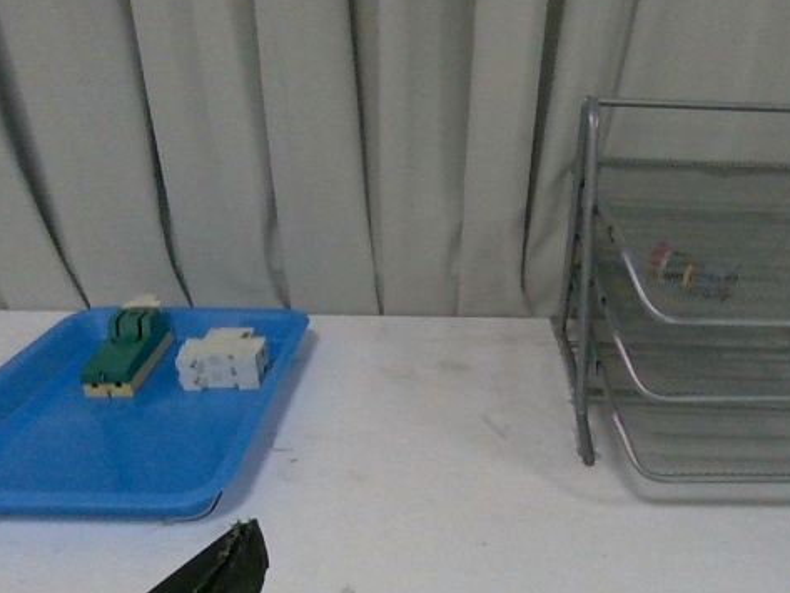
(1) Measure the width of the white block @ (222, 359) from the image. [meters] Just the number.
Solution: 0.082
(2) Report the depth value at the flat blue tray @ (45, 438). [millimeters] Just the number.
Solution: 557
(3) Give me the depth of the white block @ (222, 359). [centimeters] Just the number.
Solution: 60.1
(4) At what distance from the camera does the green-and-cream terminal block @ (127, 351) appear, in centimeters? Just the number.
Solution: 63.0
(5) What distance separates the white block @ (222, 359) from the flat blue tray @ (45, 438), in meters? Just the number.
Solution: 0.157
